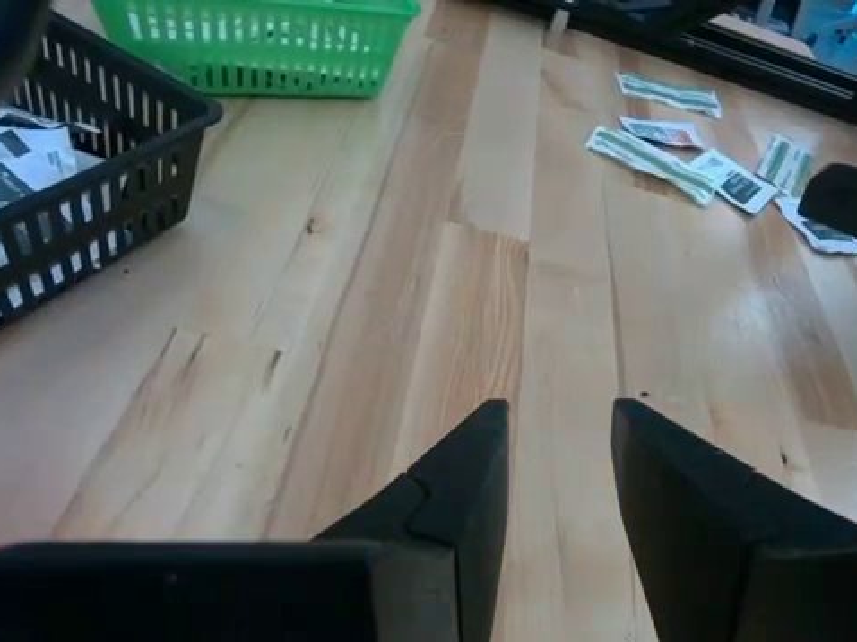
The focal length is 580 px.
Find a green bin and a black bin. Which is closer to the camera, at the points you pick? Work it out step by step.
Green bin: pixel (269, 47), depth ≈ 29.2 cm
Black bin: pixel (11, 259), depth ≈ 17.2 cm
Depths: 17.2 < 29.2
Closer: black bin
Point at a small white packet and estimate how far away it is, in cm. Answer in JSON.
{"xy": [673, 133], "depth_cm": 42.7}
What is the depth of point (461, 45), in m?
0.43
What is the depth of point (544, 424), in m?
0.23
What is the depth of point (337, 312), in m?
0.24
